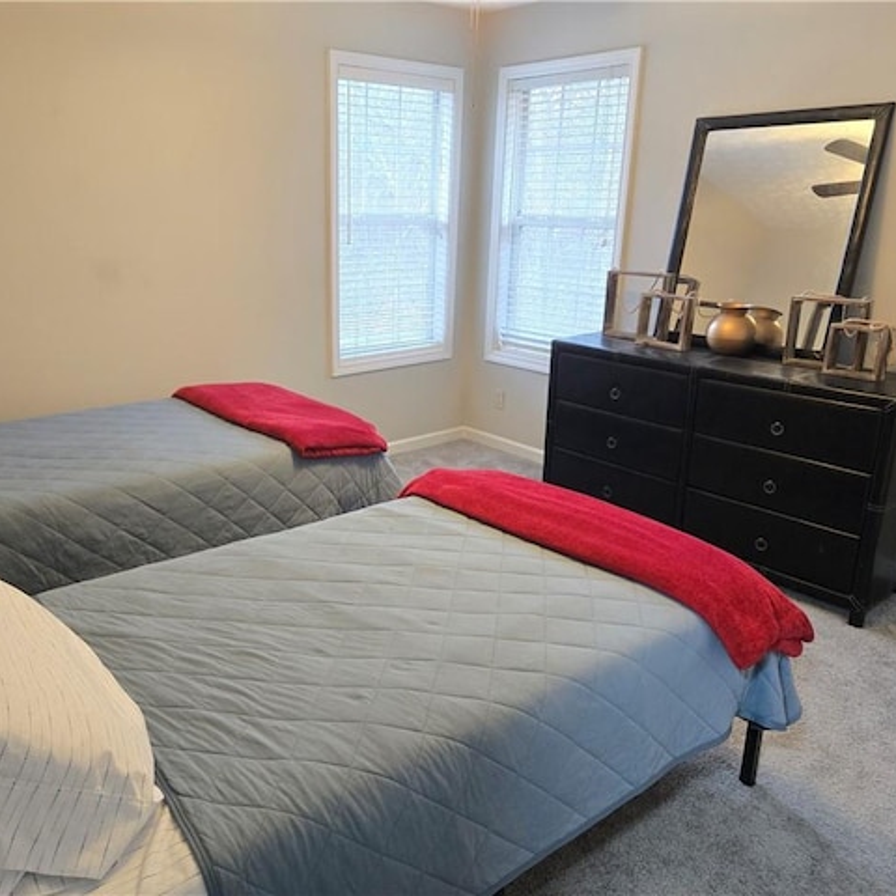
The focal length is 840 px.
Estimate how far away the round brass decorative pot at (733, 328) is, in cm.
327.7
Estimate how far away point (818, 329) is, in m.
3.14
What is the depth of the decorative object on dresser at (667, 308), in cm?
356.6
